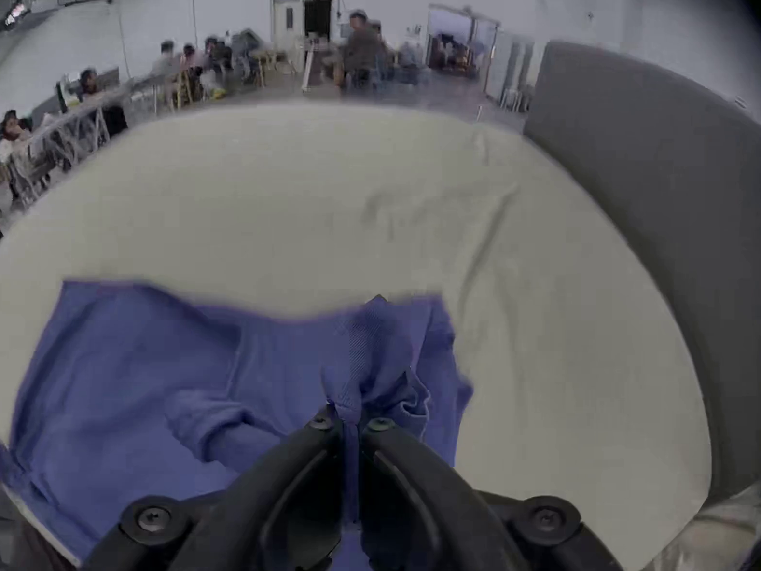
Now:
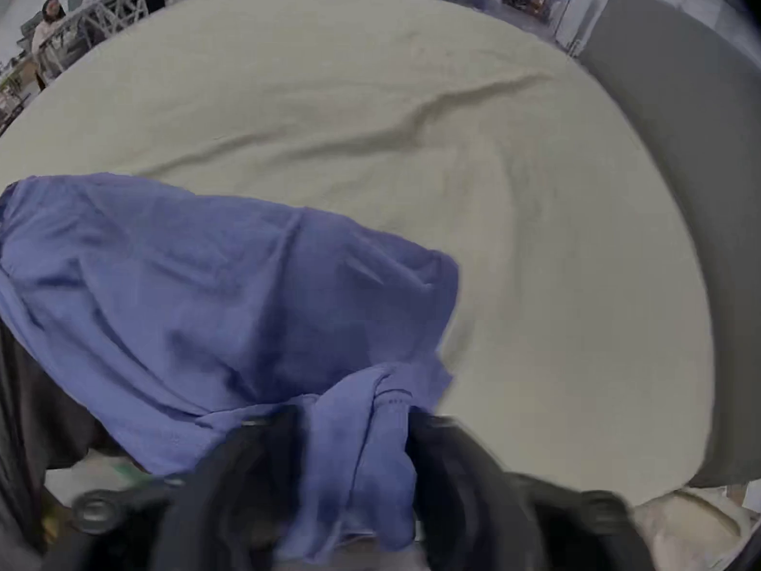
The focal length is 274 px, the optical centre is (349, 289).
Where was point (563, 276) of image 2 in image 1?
[549, 477]
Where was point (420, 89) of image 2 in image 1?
[404, 304]
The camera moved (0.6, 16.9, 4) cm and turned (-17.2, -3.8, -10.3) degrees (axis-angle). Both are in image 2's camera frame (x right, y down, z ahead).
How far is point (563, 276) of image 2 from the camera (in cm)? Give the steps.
Same point in image 1: (549, 477)
Lens distortion: too large to triangulate
Depth ~ 17.7 cm
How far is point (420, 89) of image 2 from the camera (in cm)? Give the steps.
Same point in image 1: (404, 304)
Lens distortion: too large to triangulate
Depth ~ 25.4 cm
